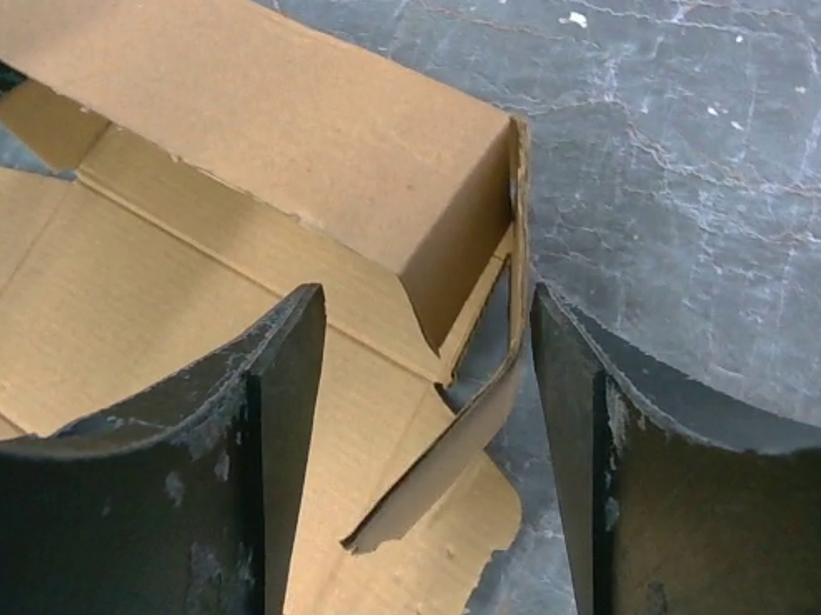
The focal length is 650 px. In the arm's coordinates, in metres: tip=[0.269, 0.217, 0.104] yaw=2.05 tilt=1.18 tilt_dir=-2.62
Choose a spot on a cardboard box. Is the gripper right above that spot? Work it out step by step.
Cardboard box: pixel (250, 155)
Going straight down, the gripper lands at: (425, 302)
Offset right in the image ≈ -0.037 m
Offset up in the image ≈ 0.031 m
Image right, in the arm's axes = (cos(yaw), sin(yaw)) = (cos(2.05), sin(2.05)) = (-0.461, 0.887)
Image up, in the arm's axes = (-sin(yaw), cos(yaw)) = (-0.887, -0.461)
Move = offset right × image right + offset up × image up = -0.037 × (-0.461, 0.887) + 0.031 × (-0.887, -0.461) = (-0.010, -0.047) m
Goal = tip + move = (0.269, 0.217) + (-0.010, -0.047) = (0.259, 0.170) m
Length of the move = √((-0.010)² + (-0.047)²) = 0.048 m
Lined up (within 0.02 m)? 0.048 ≥ 0.02, so no
